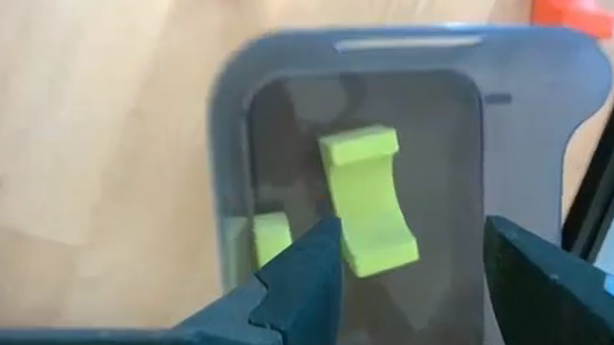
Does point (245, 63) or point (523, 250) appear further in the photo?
point (245, 63)

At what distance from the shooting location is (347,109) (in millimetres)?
219

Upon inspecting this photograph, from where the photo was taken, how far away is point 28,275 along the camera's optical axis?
0.216m

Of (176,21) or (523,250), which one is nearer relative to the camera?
(523,250)

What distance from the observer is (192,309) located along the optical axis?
0.229 m

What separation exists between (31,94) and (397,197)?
6.67 inches

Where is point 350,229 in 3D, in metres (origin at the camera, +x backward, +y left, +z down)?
(-0.208, -0.020, 0.026)

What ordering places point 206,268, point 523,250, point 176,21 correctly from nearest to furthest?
point 523,250 → point 176,21 → point 206,268

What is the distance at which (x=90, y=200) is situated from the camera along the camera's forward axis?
21.3 cm

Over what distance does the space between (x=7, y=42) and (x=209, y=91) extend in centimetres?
7.9

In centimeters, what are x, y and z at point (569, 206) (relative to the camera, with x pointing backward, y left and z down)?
(-25.1, -15.6, 2.0)

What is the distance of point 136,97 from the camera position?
0.206 metres

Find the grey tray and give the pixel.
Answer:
(543, 88)

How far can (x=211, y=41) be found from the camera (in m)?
0.206

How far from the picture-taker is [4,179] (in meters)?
0.207

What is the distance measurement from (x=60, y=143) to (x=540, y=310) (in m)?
0.201

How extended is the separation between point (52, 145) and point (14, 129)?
15 mm

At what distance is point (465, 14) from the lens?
0.714 feet
